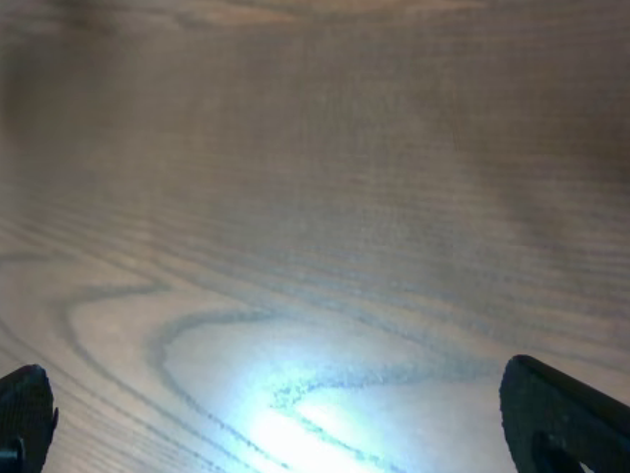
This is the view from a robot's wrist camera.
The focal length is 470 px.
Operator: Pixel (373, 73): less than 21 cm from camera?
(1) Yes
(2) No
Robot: 2
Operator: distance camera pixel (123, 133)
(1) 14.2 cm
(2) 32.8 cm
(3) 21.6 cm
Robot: 2
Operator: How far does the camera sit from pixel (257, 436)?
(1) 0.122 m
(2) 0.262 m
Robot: 2
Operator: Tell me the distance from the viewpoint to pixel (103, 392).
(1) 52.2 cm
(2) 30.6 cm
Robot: 2
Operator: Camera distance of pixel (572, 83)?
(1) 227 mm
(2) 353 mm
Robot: 1
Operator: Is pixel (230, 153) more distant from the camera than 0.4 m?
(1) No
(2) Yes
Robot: 1
